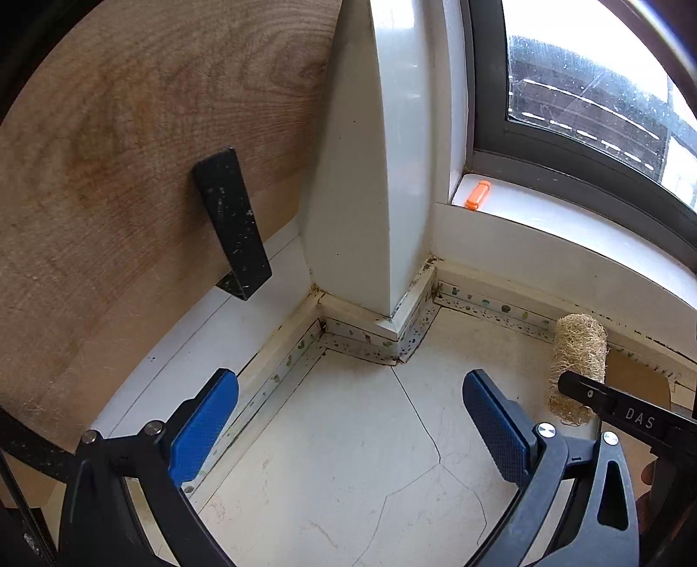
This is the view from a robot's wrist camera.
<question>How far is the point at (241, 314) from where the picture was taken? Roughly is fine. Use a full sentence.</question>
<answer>The camera is separated from the point at (241, 314) by 8 inches.</answer>
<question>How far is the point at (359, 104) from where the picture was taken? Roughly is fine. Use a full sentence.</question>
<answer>The camera is separated from the point at (359, 104) by 5 inches.</answer>
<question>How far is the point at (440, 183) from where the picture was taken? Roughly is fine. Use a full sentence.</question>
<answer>The camera is separated from the point at (440, 183) by 9 inches.</answer>
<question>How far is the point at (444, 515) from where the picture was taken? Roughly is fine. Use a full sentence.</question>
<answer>The camera is separated from the point at (444, 515) by 6 inches.</answer>
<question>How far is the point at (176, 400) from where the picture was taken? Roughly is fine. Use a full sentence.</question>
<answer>The camera is separated from the point at (176, 400) by 6 inches.</answer>
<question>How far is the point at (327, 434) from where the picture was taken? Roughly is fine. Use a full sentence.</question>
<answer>The camera is separated from the point at (327, 434) by 8 inches.</answer>
